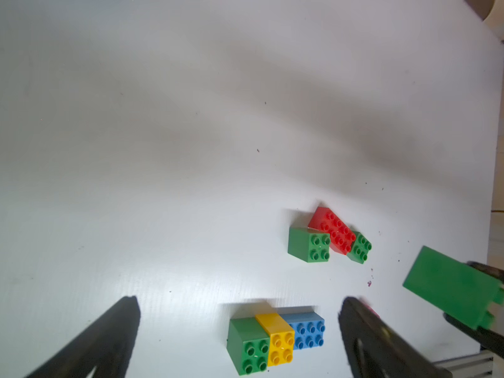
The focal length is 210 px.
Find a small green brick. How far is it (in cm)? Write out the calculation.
Location: (308, 242)
Opposite edges: (288, 244), (328, 246)
Span in the image = sqrt((328 - 288)^2 + (246 - 244)^2) = 40 px
True span ≈ 4.6 cm
Distance = focal length * true span / span in the image = 210 * 4.6 / 40 = 24.1 cm
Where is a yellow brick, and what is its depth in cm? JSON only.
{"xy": [275, 326], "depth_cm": 23.2}
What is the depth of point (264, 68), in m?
0.25
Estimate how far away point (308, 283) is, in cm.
28.2
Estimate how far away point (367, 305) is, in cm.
32.7
